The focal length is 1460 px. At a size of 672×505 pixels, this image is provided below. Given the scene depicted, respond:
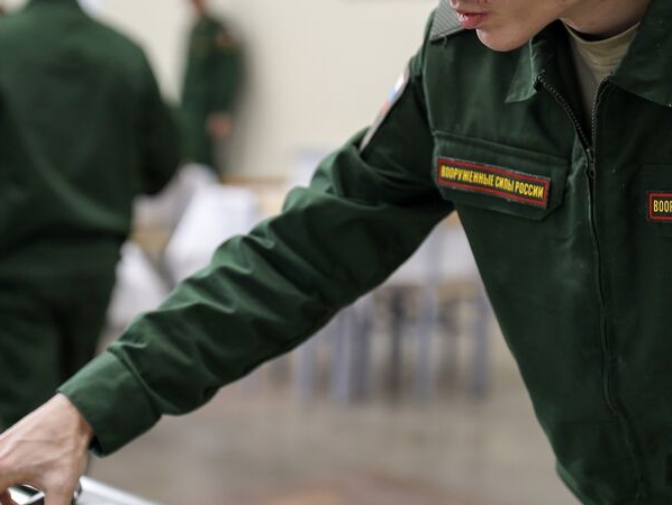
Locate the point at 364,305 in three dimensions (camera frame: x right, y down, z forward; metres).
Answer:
(0.12, 0.22, 6.13)

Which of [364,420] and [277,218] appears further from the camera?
[364,420]

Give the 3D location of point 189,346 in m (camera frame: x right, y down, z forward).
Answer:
(-0.16, 0.10, 1.59)

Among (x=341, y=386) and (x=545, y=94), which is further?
(x=341, y=386)

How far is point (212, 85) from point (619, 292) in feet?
29.2

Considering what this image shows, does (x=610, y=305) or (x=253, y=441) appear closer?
(x=610, y=305)

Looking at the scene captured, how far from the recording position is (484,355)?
20.9 ft

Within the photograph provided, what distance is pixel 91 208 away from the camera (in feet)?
13.2

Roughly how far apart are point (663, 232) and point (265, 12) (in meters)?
8.99

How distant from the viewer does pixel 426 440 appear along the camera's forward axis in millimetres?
5469

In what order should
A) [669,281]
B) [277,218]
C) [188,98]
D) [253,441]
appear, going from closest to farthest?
[669,281]
[277,218]
[253,441]
[188,98]

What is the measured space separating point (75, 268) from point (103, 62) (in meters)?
0.57

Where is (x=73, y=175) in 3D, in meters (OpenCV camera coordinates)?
(-0.71, -0.21, 3.99)

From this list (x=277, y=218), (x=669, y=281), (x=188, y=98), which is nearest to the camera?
(x=669, y=281)

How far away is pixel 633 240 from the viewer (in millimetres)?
1375

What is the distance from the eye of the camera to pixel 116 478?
4.82 m

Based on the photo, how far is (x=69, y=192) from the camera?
3.97 m

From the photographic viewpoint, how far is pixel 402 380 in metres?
6.58

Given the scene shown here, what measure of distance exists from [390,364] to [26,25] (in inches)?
128

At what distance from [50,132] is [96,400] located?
2.53m

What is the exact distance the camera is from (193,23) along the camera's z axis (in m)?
10.2

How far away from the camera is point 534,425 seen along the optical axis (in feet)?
18.9

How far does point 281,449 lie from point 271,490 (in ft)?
1.91
